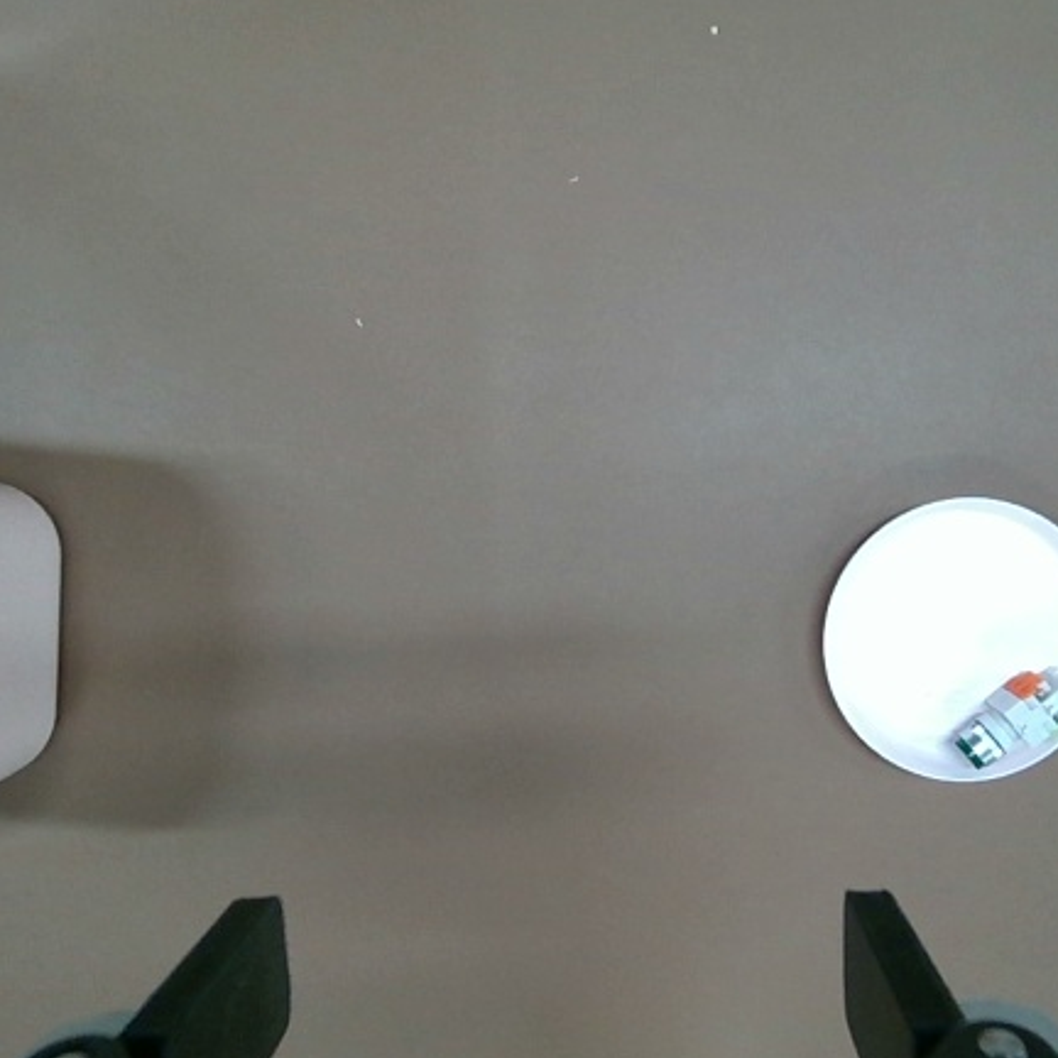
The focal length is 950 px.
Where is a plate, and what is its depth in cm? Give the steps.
Location: (941, 601)
Opposite edges: (967, 498), (967, 782)
Apparent size = 782 - 498 = 284 px
Real size: about 18.4 cm
Depth = focal length * real size / apparent size = 950 * 18.4 / 284 = 61.5 cm
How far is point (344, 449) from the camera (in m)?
0.627
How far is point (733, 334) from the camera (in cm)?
61.4
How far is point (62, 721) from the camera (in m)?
0.646
